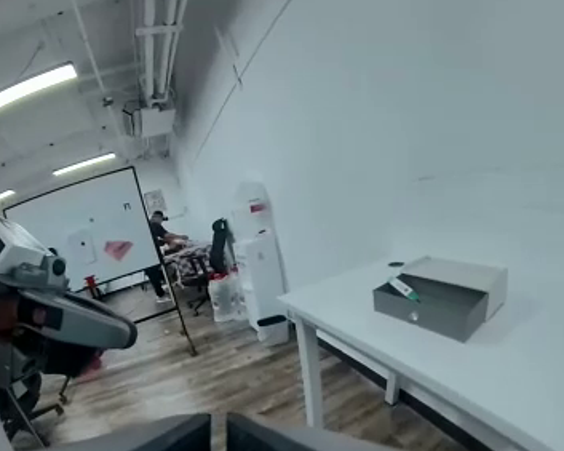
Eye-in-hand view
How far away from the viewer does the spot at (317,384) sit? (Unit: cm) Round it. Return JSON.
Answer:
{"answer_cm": 76}
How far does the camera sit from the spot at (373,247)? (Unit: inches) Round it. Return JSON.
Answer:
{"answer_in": 46}
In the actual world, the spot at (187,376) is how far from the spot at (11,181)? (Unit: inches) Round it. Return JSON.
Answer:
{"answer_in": 183}
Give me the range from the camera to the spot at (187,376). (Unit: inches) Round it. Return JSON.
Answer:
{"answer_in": 55}
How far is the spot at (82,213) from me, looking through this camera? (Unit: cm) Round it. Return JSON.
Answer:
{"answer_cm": 151}
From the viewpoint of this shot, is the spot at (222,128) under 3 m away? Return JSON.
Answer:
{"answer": true}
